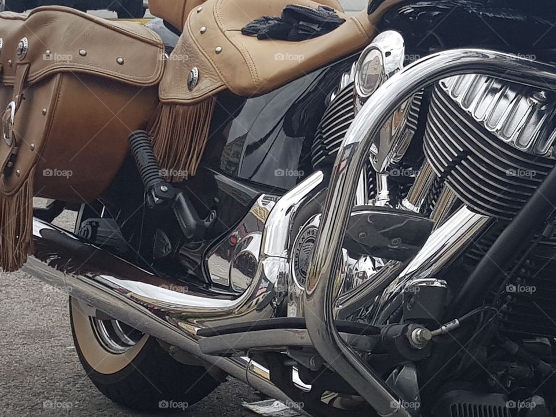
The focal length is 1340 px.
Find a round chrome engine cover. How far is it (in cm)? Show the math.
Location: (303, 251)
Endpoints: (295, 283), (313, 217)
Size in the image = sqrt((313 - 295)^2 + (283 - 217)^2) = 68 px
True size ≈ 14.3 cm
Distance = focal length * true size / size in the image = 1340 * 14.3 / 68 = 281.8 cm
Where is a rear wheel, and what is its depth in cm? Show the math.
Location: (133, 364)
Endpoints: (70, 322), (196, 402)
Size in the image = sqrt((196 - 70)^2 + (402 - 322)^2) = 149 px
True size ≈ 41.7 cm
Distance = focal length * true size / size in the image = 1340 * 41.7 / 149 = 375.0 cm
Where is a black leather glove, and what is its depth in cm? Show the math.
Location: (295, 23)
Endpoints: (241, 31), (344, 19)
Size in the image = sqrt((344 - 241)^2 + (31 - 19)^2) = 104 px
True size ≈ 24.8 cm
Distance = focal length * true size / size in the image = 1340 * 24.8 / 104 = 319.5 cm
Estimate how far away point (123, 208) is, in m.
3.511
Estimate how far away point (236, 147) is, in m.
3.226
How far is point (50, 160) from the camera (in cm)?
329.9
